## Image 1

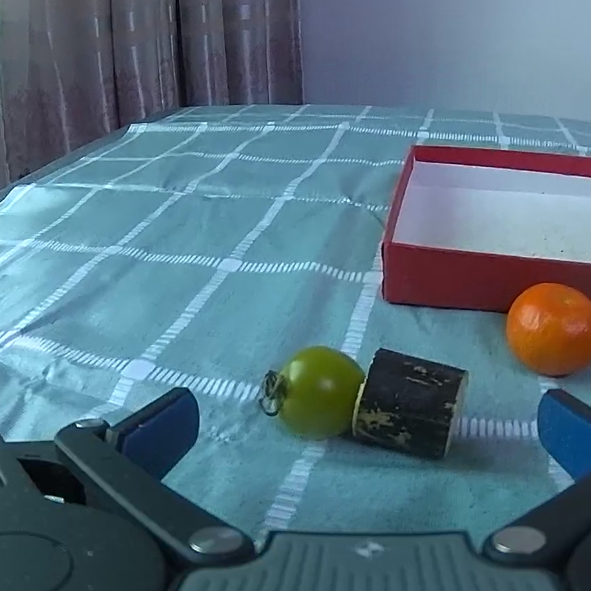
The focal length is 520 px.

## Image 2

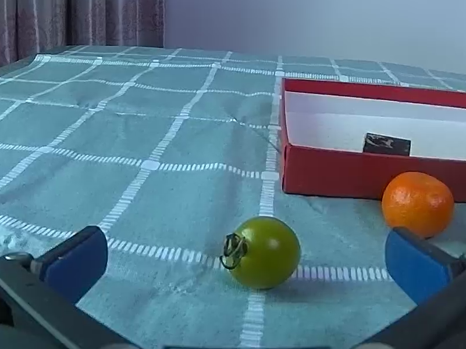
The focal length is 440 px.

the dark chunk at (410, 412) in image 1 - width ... 32 mm.
